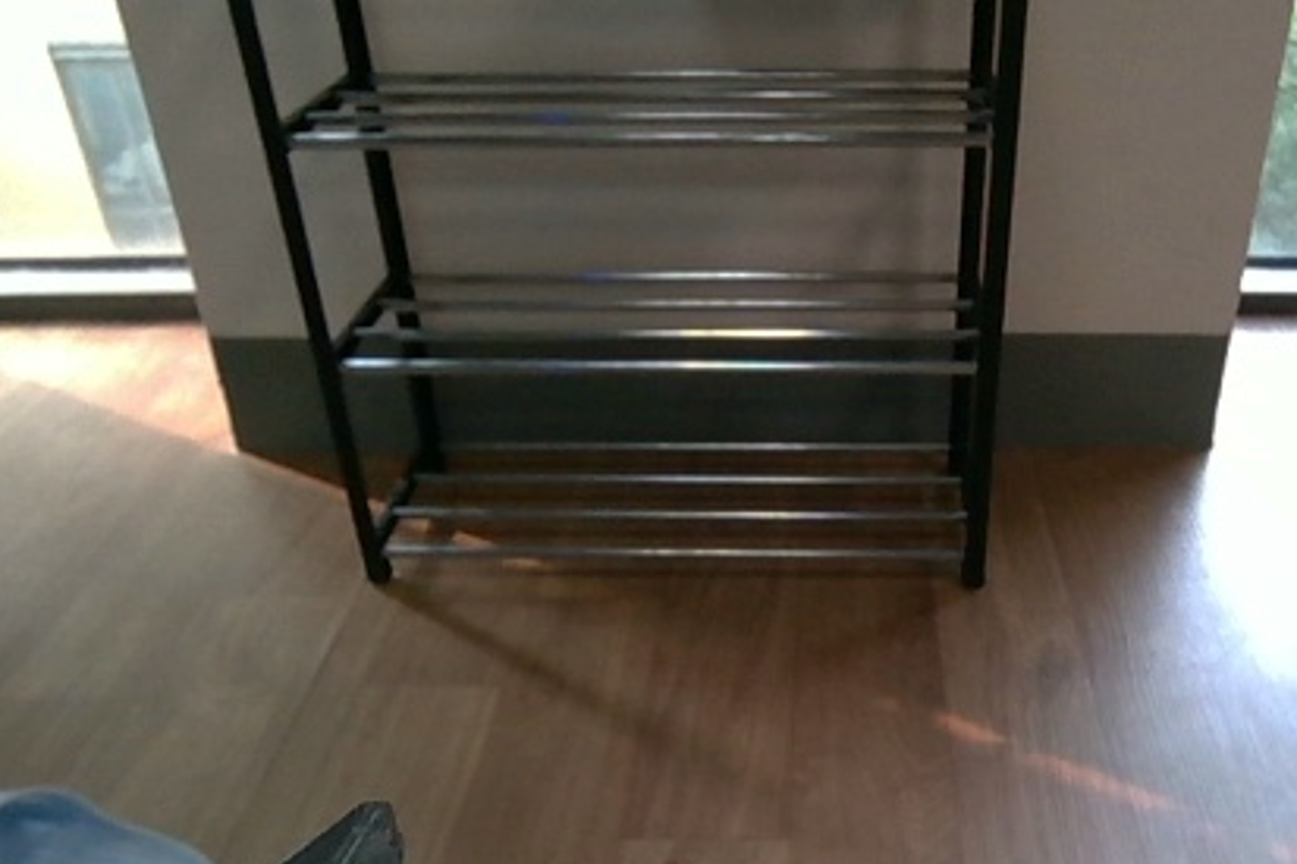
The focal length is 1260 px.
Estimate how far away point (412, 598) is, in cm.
100.9
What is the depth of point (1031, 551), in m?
1.072
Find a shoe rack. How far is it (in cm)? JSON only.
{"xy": [830, 497], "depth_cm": 115.6}
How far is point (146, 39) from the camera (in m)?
1.035
